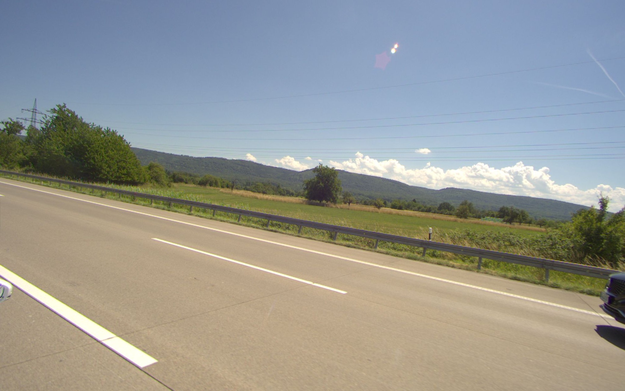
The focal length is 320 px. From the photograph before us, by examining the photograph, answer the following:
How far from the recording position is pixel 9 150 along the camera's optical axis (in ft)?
200

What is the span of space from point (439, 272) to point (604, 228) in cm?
1261

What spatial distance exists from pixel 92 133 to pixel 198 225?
45693 millimetres

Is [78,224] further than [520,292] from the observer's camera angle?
Yes

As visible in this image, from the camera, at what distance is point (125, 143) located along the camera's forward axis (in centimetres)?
5696

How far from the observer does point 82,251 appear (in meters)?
6.38

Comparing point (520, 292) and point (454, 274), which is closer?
point (520, 292)

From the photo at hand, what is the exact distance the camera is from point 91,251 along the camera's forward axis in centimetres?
647

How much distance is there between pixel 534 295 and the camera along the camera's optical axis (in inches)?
321

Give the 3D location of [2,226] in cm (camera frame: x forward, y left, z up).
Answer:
(772, 750, -52)

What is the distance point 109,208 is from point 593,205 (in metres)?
25.1

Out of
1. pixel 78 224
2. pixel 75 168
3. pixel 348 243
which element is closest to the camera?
pixel 78 224

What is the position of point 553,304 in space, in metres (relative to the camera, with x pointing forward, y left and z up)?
(7.39, -5.51, -2.21)

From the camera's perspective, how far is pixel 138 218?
13.5 meters

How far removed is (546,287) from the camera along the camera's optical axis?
31.5ft

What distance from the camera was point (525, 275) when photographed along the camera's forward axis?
10.8 metres

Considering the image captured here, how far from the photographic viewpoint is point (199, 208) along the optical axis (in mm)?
23443

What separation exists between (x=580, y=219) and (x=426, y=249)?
45.1 ft

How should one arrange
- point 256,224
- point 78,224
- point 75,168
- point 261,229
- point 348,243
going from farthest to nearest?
1. point 75,168
2. point 256,224
3. point 261,229
4. point 348,243
5. point 78,224

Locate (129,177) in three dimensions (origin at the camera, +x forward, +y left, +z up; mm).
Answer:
(55932, 32091, 4518)

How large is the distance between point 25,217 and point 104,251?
535 cm

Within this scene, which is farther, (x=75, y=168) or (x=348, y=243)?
(x=75, y=168)

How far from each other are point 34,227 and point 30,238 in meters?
1.58
